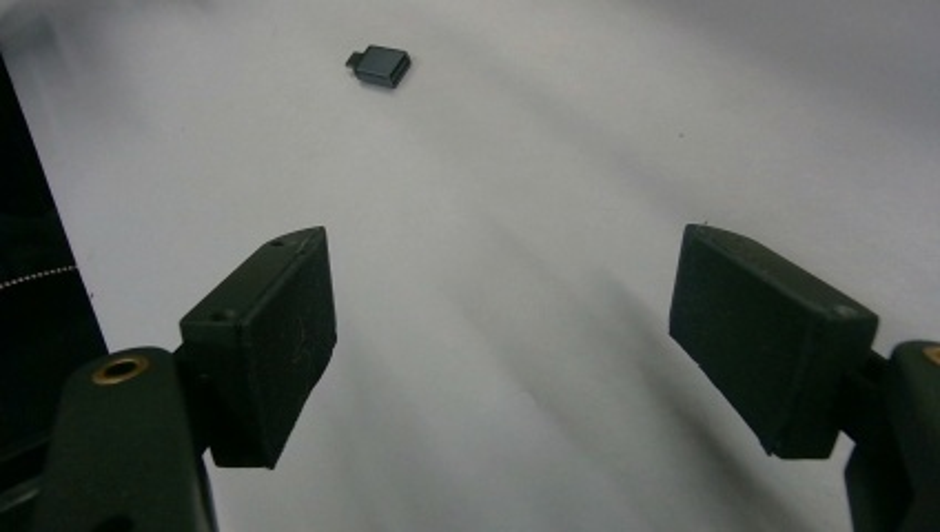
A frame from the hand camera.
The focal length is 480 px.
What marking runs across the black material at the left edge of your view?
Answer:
A pale, dotted line that looks like stitching runs across it.
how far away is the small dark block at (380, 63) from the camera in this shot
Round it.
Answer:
19 centimetres
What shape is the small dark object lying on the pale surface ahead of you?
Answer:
It is a small, flat rectangular block with a narrower tab sticking out of one end.
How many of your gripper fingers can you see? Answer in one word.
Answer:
Two
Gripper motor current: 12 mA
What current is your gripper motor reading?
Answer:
It reads 12 mA.
